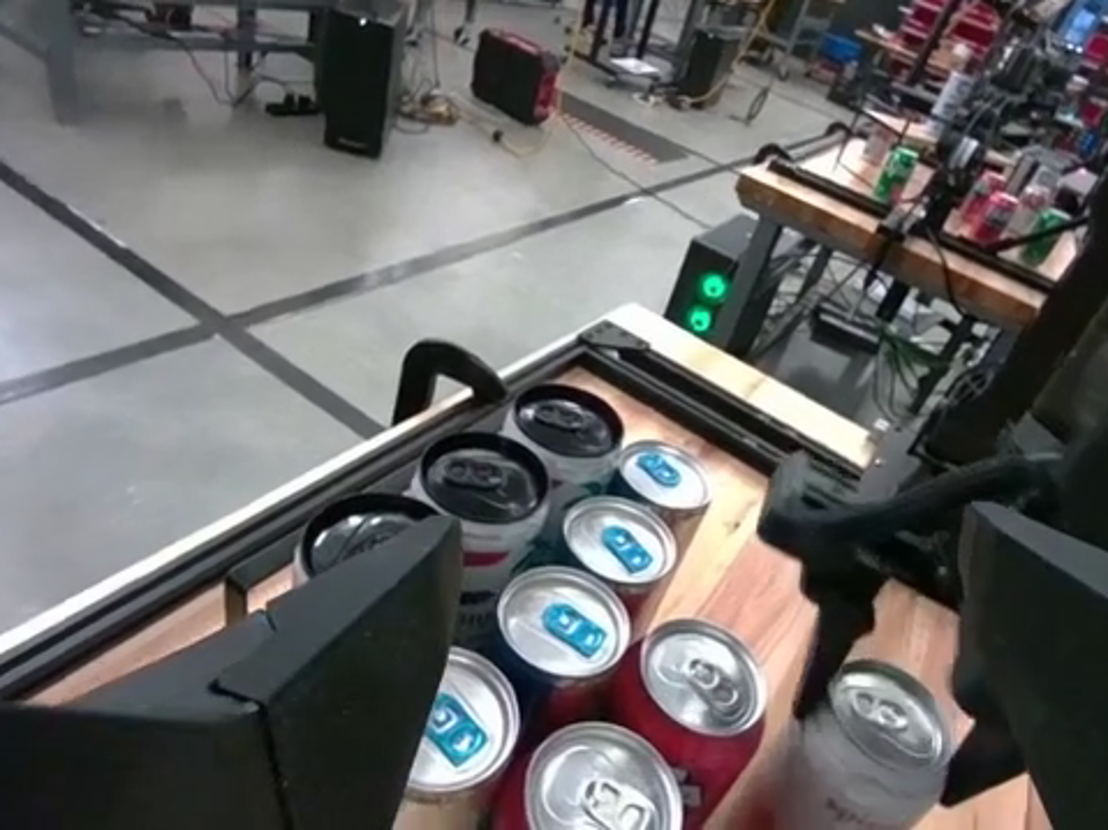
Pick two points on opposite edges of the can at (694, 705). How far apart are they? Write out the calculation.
Real size ≈ 6.4 cm
Endpoints: (648, 637), (740, 773)
Apparent size = sqrt((740 - 648)^2 + (773 - 637)^2) = 164 px
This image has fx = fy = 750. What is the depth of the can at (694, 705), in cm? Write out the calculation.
Distance from the camera = focal length * real size / apparent size = 750 * 6.4 / 164 = 29.3 cm
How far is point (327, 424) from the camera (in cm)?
193.5
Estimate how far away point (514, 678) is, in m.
0.272
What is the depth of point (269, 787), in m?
0.061
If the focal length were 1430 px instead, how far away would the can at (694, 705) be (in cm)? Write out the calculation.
Distance from the camera = focal length * real size / apparent size = 1430 * 6.4 / 164 = 55.8 cm
